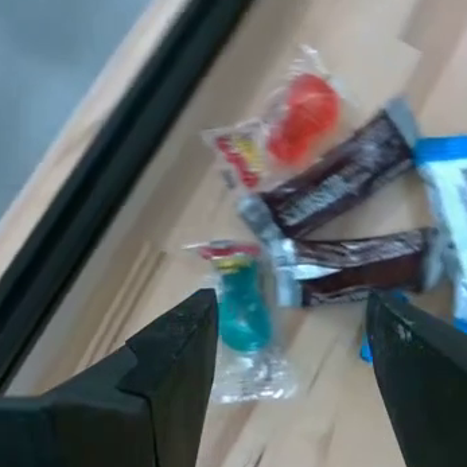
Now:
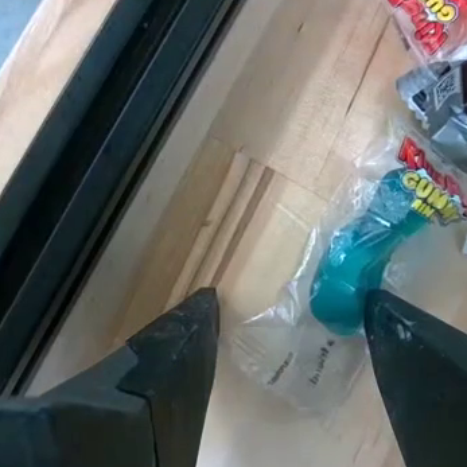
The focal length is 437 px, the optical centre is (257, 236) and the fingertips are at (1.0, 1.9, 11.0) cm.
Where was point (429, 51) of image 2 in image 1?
[250, 188]
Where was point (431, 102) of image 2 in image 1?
[255, 216]
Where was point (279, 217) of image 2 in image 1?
[165, 282]
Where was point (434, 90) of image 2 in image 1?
[252, 210]
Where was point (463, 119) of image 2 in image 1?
[273, 225]
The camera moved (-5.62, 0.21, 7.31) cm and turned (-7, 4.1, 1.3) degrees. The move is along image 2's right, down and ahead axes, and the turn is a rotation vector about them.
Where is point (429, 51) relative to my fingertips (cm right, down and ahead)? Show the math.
Same point in image 1: (250, 188)
Lens distortion: small
Corrected for the turn = (250, 188) rotated by (7, -4.1, -1.3) degrees = (216, 133)
Disparity in x = 216 - 429 = -213 px
Pixels from centre = 216 - 257 = -41 px
Depth = (focal length · move right - pixels from centre · move ahead) / disparity = (437 · (-5.62) - (-41) · 7.31) / (-213) = (-2455.94 - (-299.71)) / (-213) = -2156.23 / (-213) = 10.1 cm
Right of the camera = (x - centre x) · depth / focal length = (429 - 257) · 10.1 / 437 = 4.0 cm
Down from the camera = (y - centre y) · depth / focal length = (51 - 236) · 10.1 / 437 = -4.3 cm
Offset = (right, down, depth) - fingertips = (4.0, -4.3, 10.1) - (1.0, 1.9, 11.0) = (3.0, -6.2, -0.9) cm
Would closing now pinch that exact spot? no
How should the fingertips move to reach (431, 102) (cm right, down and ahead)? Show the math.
Same point in image 1: (255, 216)
Lens distortion: small
Corrected for the turn = (255, 216) rotated by (7, -4.1, -1.3) degrees = (222, 162)
Disparity in x = 222 - 431 = -209 px
Pixels from centre = 222 - 257 = -35 px
Depth = (focal length · move right - pixels from centre · move ahead) / disparity = (437 · (-5.62) - (-35) · 7.31) / (-209) = (-2455.94 - (-255.85)) / (-209) = -2200.09 / (-209) = 10.5 cm
Right of the camera = (x - centre x) · depth / focal length = (431 - 257) · 10.5 / 437 = 4.2 cm
Down from the camera = (y - centre y) · depth / focal length = (102 - 236) · 10.5 / 437 = -3.2 cm
Offset = (right, down, depth) - fingertips = (4.2, -3.2, 10.5) - (1.0, 1.9, 11.0) = (3.2, -5.1, -0.5) cm
Would closing now pinch that exact spot? no
